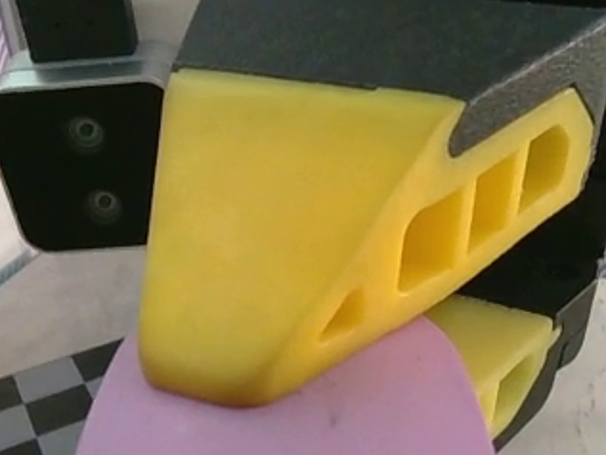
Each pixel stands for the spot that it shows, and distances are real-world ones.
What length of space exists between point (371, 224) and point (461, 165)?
0.014 metres

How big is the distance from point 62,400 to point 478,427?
17.11 inches

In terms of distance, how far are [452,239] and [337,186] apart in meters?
0.019

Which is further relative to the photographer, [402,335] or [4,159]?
[4,159]

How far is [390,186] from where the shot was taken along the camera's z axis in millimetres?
75

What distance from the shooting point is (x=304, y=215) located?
0.251 ft

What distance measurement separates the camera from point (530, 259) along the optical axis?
14.1 cm

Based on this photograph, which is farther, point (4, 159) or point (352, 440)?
point (4, 159)

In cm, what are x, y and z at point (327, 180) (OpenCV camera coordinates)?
(0.2, -0.5, 7.7)

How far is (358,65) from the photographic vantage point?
84 mm

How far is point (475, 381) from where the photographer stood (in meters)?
0.108

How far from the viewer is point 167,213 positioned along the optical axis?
81mm

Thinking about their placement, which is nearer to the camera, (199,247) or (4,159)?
(199,247)

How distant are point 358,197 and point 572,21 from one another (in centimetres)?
3.8

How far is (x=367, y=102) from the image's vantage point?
78 mm

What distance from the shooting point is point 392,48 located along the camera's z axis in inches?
3.44

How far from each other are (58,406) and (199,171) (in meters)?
0.421

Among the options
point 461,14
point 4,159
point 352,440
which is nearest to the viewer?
point 352,440

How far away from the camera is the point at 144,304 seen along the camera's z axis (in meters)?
0.080

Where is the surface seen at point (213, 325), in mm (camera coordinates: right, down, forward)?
(-9, 10, 76)

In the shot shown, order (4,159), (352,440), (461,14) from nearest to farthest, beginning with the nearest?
(352,440) → (461,14) → (4,159)

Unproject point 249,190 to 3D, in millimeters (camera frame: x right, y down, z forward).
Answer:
(-6, -4, 79)
